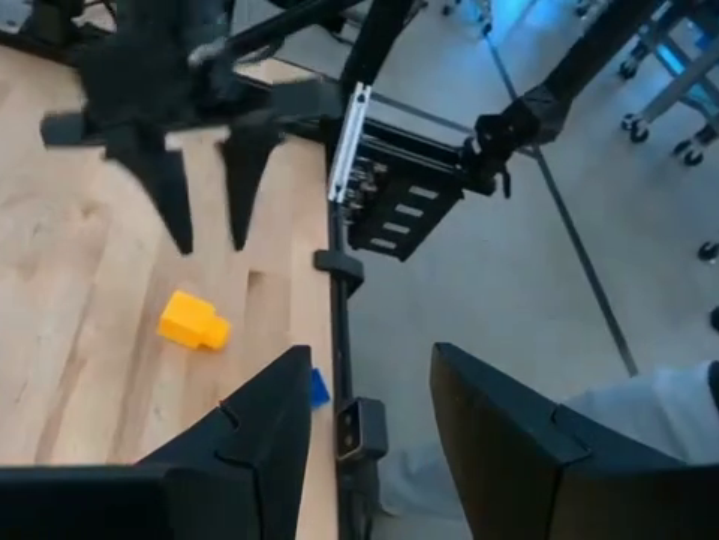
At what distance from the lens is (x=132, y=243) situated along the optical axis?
1.495 feet

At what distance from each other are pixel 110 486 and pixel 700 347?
2.911 m

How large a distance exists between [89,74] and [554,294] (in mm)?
2182

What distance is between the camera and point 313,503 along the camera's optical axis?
1.270ft

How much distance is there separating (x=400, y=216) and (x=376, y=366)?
33.01 inches

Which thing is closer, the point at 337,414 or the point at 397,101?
the point at 337,414

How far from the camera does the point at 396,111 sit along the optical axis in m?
2.552

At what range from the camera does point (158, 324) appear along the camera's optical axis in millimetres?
420

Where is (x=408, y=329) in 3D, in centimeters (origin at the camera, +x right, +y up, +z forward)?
(16.3, -20.3, 168.2)

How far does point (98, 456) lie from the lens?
339 millimetres

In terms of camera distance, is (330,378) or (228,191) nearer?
(228,191)

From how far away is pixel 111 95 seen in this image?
22.6 centimetres

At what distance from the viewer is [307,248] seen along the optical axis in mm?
554

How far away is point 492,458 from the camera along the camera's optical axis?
0.076 metres

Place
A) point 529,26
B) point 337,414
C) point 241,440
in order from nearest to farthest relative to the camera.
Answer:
1. point 241,440
2. point 337,414
3. point 529,26

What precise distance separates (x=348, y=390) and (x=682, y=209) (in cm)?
360.6

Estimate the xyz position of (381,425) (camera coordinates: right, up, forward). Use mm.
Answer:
(17, -127, 398)

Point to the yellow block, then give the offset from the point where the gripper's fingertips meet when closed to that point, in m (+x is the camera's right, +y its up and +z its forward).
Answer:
[193,318], offset (-0.144, -0.021, 0.296)
